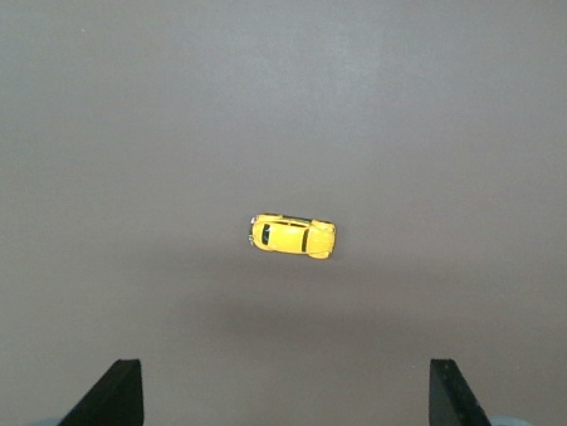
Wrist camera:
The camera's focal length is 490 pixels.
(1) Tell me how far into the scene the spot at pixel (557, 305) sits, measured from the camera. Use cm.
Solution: 63.4 centimeters
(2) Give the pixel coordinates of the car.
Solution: (293, 238)
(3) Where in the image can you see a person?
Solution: person not found
